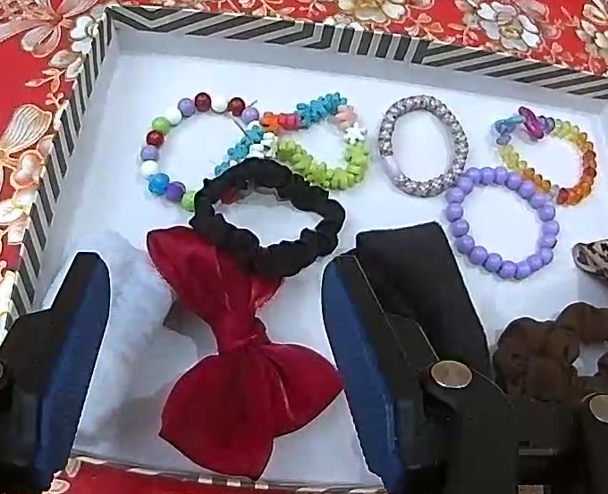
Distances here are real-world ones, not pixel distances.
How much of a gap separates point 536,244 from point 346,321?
0.721 ft

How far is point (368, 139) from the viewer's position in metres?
0.299

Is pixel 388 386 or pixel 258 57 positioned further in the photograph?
pixel 258 57

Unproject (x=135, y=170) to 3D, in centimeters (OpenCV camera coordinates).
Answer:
(-8.5, -3.8, 26.9)

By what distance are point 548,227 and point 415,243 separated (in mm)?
94

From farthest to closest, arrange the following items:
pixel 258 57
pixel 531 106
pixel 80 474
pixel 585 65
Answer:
pixel 585 65, pixel 531 106, pixel 258 57, pixel 80 474

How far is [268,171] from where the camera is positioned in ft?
0.847

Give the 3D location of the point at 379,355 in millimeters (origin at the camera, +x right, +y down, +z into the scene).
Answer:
(13, 19, 93)

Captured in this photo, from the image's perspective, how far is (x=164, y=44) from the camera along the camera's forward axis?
11.42 inches

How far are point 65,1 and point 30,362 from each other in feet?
1.002

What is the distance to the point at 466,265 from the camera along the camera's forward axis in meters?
0.280

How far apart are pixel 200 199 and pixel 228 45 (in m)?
0.104

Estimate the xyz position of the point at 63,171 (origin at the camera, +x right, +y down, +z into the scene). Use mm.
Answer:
(-112, -33, 239)

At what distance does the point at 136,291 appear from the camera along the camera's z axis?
21.3 cm

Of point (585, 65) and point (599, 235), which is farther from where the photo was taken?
point (585, 65)

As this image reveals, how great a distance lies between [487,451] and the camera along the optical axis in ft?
0.234

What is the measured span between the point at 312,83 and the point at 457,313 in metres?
0.155

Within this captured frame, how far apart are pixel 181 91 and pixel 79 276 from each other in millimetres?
206

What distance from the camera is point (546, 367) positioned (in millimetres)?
240

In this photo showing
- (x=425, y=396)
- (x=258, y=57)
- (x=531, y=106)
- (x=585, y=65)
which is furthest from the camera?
(x=585, y=65)

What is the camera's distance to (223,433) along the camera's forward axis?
201 mm

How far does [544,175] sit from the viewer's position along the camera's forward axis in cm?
31.1

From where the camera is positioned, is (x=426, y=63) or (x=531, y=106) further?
(x=531, y=106)
